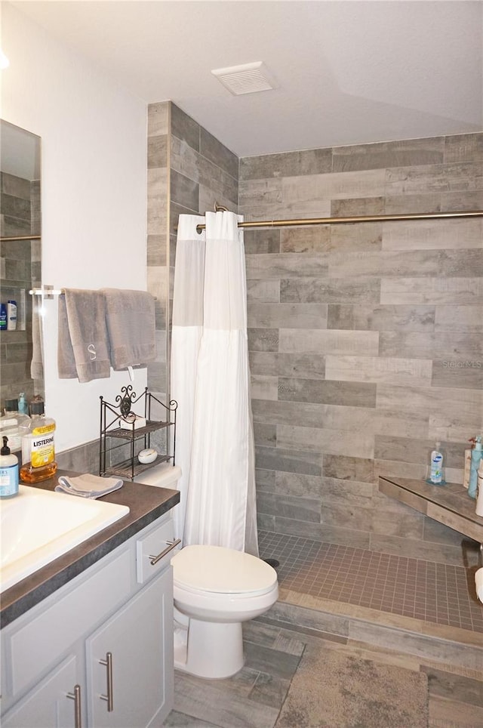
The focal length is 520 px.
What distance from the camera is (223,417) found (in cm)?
260

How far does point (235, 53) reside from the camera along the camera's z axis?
205 centimetres

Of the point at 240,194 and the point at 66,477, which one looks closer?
the point at 66,477

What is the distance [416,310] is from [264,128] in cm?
132

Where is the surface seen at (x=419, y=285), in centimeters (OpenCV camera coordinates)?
(102, -45, 298)

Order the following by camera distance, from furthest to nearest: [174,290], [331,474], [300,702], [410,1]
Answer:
[331,474] → [174,290] → [300,702] → [410,1]

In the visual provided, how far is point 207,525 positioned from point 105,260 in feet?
4.52

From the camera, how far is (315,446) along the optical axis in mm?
3268

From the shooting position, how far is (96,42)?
2016mm

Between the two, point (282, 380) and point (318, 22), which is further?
point (282, 380)

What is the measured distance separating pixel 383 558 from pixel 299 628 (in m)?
0.79

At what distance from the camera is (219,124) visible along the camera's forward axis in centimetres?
282

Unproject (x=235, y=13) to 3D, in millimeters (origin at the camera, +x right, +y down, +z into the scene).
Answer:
(-22, -1200, 1793)

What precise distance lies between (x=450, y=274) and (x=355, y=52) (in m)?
1.35

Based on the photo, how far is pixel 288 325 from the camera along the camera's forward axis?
129 inches

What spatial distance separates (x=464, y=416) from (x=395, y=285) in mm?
836

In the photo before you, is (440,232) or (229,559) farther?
(440,232)

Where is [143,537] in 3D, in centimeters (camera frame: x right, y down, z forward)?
(-30, 53, 159)

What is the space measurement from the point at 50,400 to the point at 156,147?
1.36 metres

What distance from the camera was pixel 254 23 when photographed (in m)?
1.85

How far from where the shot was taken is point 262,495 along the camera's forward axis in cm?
343

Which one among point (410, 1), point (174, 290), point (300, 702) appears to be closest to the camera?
point (410, 1)

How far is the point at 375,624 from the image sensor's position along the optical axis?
2432mm
